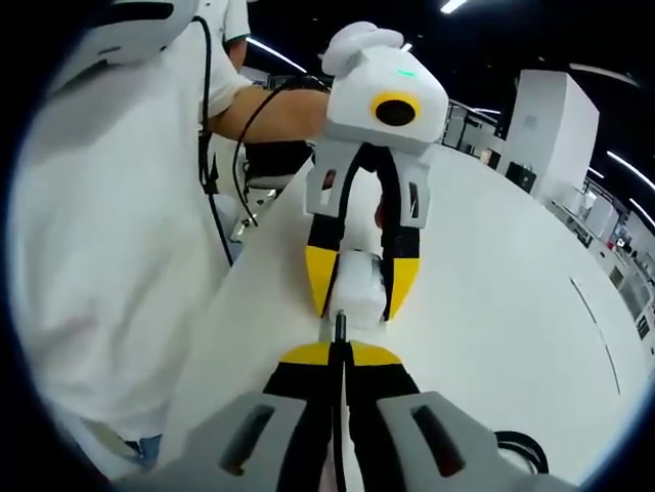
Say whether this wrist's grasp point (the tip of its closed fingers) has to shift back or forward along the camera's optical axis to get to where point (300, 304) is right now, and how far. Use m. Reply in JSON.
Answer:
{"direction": "forward", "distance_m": 0.038}

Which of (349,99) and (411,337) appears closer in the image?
(349,99)

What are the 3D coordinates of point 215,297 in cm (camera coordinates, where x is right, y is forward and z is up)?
(-10.3, 15.5, -4.1)

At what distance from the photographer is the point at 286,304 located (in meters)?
0.164

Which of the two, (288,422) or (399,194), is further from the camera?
(399,194)

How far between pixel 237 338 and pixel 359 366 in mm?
94

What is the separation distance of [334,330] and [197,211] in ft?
0.557

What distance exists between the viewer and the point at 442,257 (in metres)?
0.245

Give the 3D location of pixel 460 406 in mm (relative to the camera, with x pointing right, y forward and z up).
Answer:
(88, 107, -114)

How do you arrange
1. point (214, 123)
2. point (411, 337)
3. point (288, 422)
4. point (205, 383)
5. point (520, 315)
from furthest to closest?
point (214, 123), point (520, 315), point (411, 337), point (205, 383), point (288, 422)

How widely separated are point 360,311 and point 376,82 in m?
0.146

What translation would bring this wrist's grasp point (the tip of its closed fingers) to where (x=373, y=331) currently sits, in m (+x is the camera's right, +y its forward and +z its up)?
(0.014, 0.028, -0.008)

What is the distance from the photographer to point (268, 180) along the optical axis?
1296mm

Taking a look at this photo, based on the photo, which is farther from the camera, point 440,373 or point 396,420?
point 440,373

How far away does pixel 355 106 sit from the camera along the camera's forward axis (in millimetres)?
108

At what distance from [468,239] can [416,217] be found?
0.647ft

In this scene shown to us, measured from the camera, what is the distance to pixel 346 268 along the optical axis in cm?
15.7

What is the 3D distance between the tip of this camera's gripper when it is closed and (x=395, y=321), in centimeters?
5.2

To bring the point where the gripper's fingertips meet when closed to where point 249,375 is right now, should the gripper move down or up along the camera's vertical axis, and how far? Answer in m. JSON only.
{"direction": "down", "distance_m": 0.026}

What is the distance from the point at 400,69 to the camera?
0.089 metres

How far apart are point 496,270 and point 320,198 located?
0.260m

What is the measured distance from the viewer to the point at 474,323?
0.170 metres

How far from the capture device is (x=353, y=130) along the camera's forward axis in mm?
128

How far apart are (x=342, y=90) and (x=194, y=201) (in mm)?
168

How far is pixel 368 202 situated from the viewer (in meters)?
0.328

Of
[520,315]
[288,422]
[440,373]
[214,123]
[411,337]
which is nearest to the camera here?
[288,422]

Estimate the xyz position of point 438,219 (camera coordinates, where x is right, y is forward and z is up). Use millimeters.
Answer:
(162, 325, 47)
